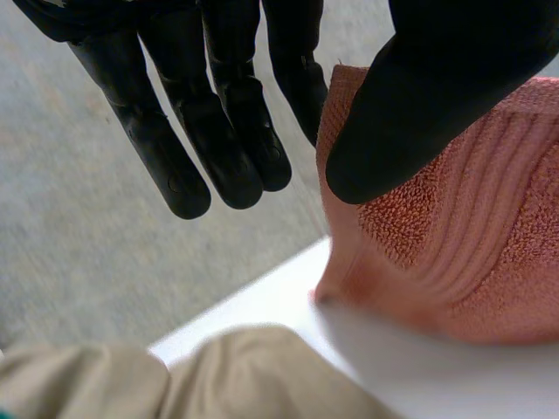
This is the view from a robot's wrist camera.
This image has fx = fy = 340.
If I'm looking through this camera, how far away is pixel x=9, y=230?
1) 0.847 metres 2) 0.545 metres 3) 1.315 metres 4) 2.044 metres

2

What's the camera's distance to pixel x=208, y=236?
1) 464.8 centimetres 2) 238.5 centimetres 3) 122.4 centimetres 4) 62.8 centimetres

4

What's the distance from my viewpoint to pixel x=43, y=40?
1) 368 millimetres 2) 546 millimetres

2

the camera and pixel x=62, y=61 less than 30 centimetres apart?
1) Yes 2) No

2

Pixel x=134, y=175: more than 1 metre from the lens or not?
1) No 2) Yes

1

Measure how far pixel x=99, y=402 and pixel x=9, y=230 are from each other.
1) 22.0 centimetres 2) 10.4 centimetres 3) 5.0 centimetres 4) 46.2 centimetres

4

